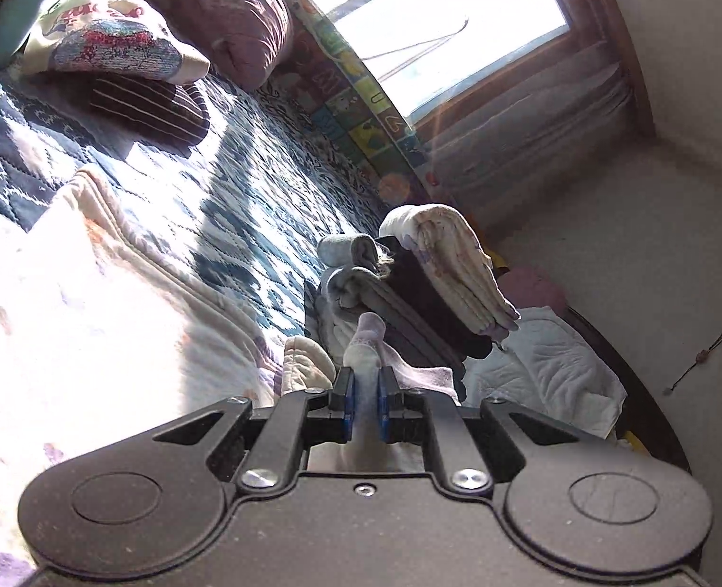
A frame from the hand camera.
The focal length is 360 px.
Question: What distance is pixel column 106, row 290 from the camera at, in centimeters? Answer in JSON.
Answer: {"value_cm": 16}

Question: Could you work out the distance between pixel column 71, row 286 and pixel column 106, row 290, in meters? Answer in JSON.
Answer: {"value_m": 0.03}

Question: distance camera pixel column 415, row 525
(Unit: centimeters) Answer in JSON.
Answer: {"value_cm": 5}

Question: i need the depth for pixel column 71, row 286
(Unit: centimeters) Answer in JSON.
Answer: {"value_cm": 13}

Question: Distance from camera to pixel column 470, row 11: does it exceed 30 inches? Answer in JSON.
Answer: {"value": true}

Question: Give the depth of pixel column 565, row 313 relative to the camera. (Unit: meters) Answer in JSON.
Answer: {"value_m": 1.30}

